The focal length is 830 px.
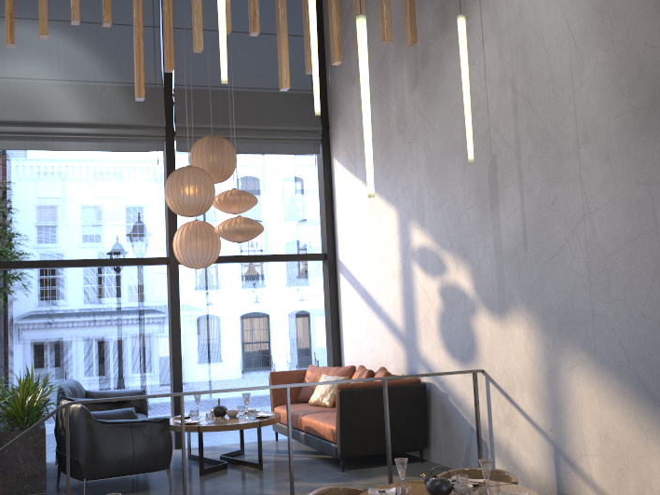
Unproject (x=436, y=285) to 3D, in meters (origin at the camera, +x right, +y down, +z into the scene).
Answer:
(0.92, 0.33, 7.21)

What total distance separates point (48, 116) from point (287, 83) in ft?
10.7

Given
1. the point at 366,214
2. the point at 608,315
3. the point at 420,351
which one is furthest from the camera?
the point at 366,214

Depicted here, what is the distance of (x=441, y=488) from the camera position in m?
5.00

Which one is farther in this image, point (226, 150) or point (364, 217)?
point (364, 217)

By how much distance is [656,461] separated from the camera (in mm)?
4755

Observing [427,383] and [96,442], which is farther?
[427,383]

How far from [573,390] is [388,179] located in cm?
327

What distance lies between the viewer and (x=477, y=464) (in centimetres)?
663

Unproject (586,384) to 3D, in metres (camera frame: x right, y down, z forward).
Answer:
(1.63, 0.87, 5.32)

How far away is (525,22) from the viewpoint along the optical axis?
19.2ft

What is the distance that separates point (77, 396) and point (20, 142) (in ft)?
8.84

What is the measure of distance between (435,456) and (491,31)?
363 centimetres

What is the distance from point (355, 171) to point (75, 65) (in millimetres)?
3208

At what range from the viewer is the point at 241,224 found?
7644mm

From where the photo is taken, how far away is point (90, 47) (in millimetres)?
8815

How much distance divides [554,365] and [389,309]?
106 inches

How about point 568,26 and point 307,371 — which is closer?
point 568,26

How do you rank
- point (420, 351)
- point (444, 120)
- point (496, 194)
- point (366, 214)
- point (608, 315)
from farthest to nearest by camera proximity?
point (366, 214), point (420, 351), point (444, 120), point (496, 194), point (608, 315)

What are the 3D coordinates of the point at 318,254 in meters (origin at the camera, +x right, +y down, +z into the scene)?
(-0.14, 0.07, 9.52)

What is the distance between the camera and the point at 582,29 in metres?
5.26

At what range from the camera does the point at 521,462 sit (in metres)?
6.04

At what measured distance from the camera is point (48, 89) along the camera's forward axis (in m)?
8.61
